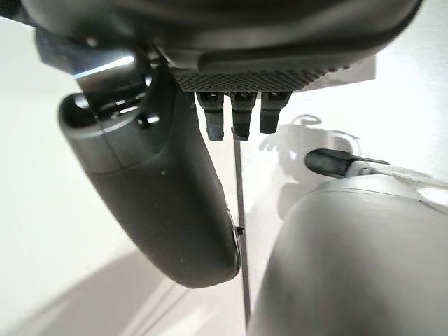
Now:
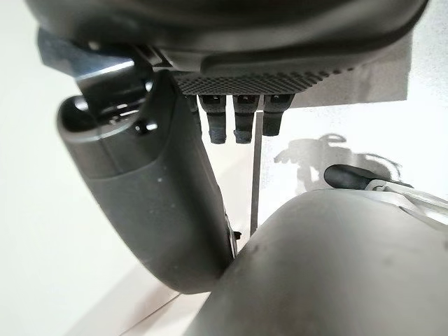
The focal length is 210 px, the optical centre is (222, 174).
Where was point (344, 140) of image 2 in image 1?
[320, 121]
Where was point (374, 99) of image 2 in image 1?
[345, 81]
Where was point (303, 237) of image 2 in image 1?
[313, 245]
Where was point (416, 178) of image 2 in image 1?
[389, 154]
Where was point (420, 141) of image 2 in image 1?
[391, 118]
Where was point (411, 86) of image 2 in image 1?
[379, 65]
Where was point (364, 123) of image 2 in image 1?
[337, 105]
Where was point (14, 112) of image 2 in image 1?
out of view
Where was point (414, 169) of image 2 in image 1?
[387, 145]
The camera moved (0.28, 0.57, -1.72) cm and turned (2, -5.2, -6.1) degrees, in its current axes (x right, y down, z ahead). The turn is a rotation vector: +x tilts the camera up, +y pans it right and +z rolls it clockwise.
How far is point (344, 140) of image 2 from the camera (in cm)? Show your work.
Same point in image 1: (320, 121)
Lens distortion: small
With the camera's turn undone = (320, 121) rotated by (-2, 5.2, 6.1) degrees = (348, 138)
Parallax in x = 348 − 344 = 4 px, too small to triangulate
Depth ≈ 61.4 cm
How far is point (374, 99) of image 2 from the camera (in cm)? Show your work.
Same point in image 1: (345, 81)
Lens distortion: small
With the camera's turn undone = (345, 81) rotated by (-2, 5.2, 6.1) degrees = (380, 99)
Parallax in x = 380 − 374 = 6 px, too small to triangulate
Depth ≈ 57.6 cm
